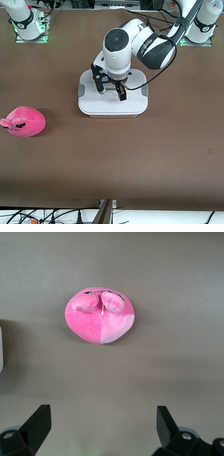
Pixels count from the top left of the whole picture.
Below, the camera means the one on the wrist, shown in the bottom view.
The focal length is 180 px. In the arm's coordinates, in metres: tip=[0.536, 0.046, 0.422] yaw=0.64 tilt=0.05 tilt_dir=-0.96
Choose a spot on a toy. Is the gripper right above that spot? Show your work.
Toy: pixel (100, 315)
Spot straight below the gripper: (113, 341)
Error right in the image ≈ -0.026 m
Error up in the image ≈ 0.084 m
Image right, in the arm's axes = (cos(yaw), sin(yaw)) = (cos(0.64), sin(0.64)) = (0.802, 0.597)
Image up, in the arm's axes = (-sin(yaw), cos(yaw)) = (-0.597, 0.802)
Move = error right × image right + error up × image up = -0.026 × (0.802, 0.597) + 0.084 × (-0.597, 0.802) = (-0.071, 0.052) m
Goal = tip + move = (0.536, 0.046) + (-0.071, 0.052) = (0.465, 0.098) m
Length of the move = √((-0.071)² + 0.052²) = 0.088 m
Lined up (within 0.02 m)? 0.088 ≥ 0.02, so no
